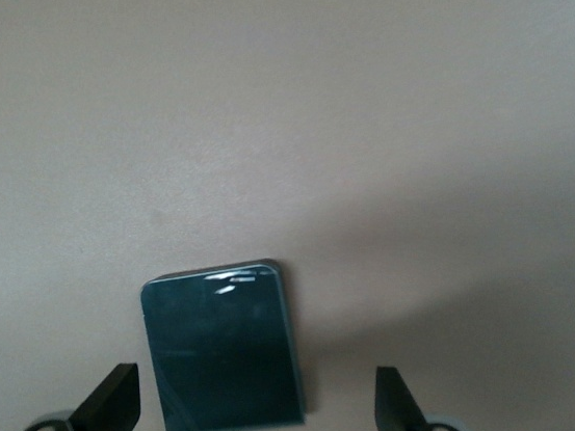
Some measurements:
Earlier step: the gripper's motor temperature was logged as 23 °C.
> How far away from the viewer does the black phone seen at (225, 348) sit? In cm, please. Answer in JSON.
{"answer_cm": 19.9}
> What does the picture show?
A dark, glossy, phone-like object with rounded corners lies on a plain light surface, with two black gripper fingers at the bottom edge.
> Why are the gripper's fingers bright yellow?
They're black, not yellow.
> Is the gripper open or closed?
The gripper is open.
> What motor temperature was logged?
The logged motor temperature was 23 °C.
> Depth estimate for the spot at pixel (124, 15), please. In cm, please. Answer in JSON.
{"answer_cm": 21.8}
